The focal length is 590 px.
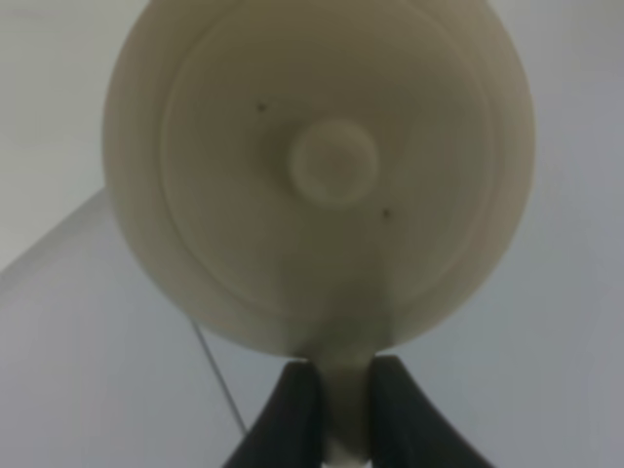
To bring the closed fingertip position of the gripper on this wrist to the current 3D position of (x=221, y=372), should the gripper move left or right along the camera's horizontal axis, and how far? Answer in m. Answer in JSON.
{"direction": "left", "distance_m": 0.056}

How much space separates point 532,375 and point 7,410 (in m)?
0.322

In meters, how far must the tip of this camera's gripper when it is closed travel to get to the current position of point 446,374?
0.241

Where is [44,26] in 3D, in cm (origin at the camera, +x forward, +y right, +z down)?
(22.0, -9.9, -7.6)

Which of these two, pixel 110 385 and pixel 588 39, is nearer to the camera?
pixel 588 39

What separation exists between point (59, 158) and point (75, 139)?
19 millimetres

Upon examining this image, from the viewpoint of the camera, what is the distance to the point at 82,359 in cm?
36.9

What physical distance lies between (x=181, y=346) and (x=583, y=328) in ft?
0.730

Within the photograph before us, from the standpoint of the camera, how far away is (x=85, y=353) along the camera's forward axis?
14.52 inches

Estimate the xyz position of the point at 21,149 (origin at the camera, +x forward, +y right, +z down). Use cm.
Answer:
(29.8, -14.5, -4.2)

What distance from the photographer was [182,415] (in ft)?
1.164

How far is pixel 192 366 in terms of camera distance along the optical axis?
34.9cm

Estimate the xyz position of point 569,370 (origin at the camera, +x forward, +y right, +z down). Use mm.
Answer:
(323, 138, 73)

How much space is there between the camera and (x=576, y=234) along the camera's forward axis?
0.306 meters

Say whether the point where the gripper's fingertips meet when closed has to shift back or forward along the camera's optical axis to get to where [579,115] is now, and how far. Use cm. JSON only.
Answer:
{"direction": "forward", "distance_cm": 16.0}

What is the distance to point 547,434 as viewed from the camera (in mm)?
340

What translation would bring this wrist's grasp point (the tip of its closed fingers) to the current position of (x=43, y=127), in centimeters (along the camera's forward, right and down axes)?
(16.6, -13.1, -8.1)

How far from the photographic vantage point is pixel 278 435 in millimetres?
88

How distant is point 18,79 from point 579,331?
0.293 m

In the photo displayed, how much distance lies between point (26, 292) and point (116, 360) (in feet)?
0.251

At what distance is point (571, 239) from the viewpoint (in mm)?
307

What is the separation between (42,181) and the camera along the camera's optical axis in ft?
1.106

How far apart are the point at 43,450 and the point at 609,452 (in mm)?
340

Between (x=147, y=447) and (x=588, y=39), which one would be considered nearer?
(x=588, y=39)
